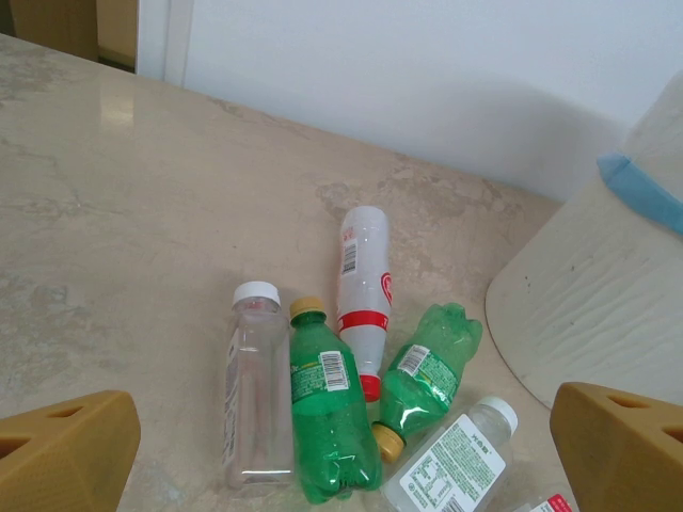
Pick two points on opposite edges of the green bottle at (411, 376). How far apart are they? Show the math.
Real size: about 5.9 cm
Opposite edges: (389, 365), (451, 398)
Size in the image = sqrt((451 - 389)^2 + (398 - 365)^2) = 70 px
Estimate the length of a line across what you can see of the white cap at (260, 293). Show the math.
Real size: about 3.7 cm
Opposite edges: (233, 294), (277, 293)
Size in the image = sqrt((277 - 233)^2 + (294 - 293)^2) = 44 px
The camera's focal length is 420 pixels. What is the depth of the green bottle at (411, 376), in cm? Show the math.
Distance = focal length * real size / size in the image = 420 * 5.9 / 70 = 35.4 cm
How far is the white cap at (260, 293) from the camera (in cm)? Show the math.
Distance = focal length * real size / size in the image = 420 * 3.7 / 44 = 35.3 cm
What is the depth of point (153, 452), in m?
0.293
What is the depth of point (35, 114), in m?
0.443
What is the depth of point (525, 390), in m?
0.458
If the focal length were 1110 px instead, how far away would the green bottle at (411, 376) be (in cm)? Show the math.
Distance = focal length * real size / size in the image = 1110 * 5.9 / 70 = 93.6 cm
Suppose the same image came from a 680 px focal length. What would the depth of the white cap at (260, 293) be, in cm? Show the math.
Distance = focal length * real size / size in the image = 680 * 3.7 / 44 = 57.2 cm
